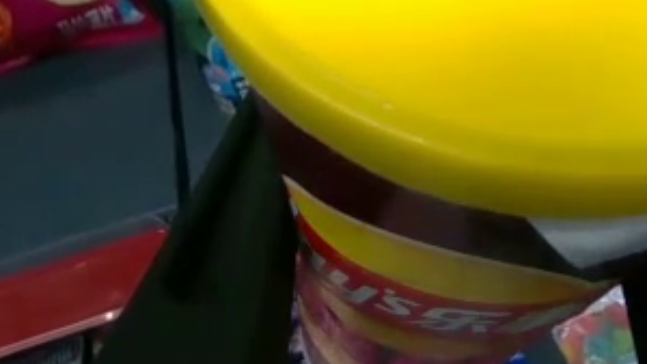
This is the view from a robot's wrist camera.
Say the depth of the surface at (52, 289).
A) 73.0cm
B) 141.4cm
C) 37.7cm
C

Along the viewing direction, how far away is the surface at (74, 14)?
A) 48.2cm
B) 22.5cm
A

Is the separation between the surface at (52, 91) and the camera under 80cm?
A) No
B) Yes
B

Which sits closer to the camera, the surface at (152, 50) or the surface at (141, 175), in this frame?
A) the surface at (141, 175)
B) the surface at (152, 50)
A

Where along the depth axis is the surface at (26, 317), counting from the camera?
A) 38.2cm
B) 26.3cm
A

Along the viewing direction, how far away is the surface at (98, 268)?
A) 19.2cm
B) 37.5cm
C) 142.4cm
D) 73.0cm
B

